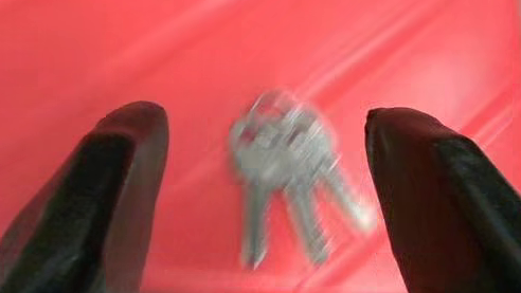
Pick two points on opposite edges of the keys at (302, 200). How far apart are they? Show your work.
Physical span: about 5.5 cm
Edges: (289, 96), (310, 261)
Apparent span = sqrt((310 - 289)^2 + (261 - 96)^2) = 166 px
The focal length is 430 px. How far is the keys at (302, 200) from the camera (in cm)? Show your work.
Distance from the camera = focal length * physical span / apparent span = 430 * 5.5 / 166 = 14.2 cm
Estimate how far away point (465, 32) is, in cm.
16.6
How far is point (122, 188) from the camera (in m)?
0.064
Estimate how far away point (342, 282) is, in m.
0.134
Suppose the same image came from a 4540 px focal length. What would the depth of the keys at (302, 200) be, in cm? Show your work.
Distance from the camera = focal length * physical span / apparent span = 4540 * 5.5 / 166 = 150.4 cm
